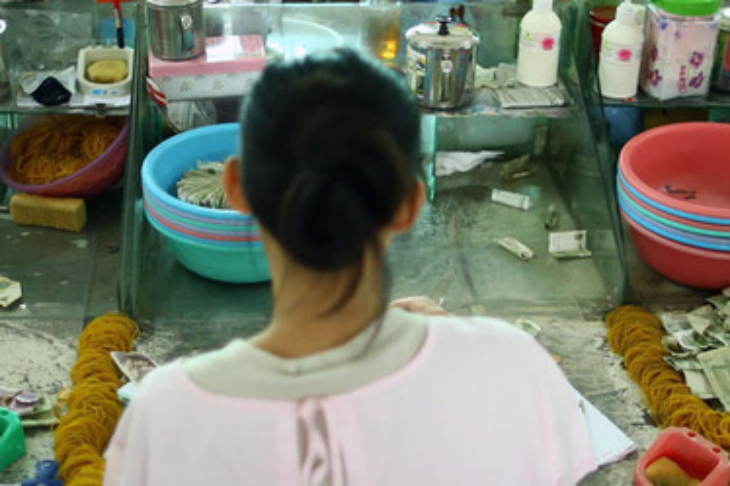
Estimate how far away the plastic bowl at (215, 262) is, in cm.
221.9
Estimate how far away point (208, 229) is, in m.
2.20
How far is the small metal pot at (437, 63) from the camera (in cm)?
234.0
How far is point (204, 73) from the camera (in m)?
2.34
